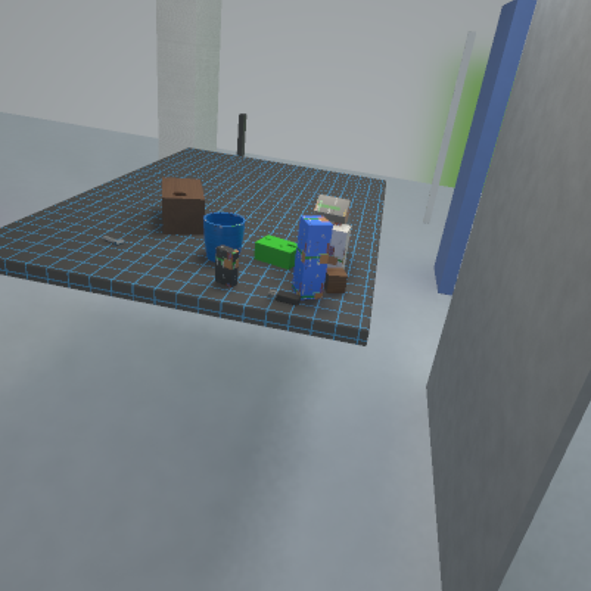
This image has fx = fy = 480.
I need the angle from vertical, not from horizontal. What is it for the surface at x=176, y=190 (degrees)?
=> 88 degrees.
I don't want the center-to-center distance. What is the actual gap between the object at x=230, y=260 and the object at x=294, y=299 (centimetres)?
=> 6.2 cm.
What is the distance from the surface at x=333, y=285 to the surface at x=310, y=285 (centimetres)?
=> 5.4 cm.
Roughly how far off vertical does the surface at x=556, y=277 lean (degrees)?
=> 0 degrees.
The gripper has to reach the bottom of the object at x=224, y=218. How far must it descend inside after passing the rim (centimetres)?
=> 6.7 cm.
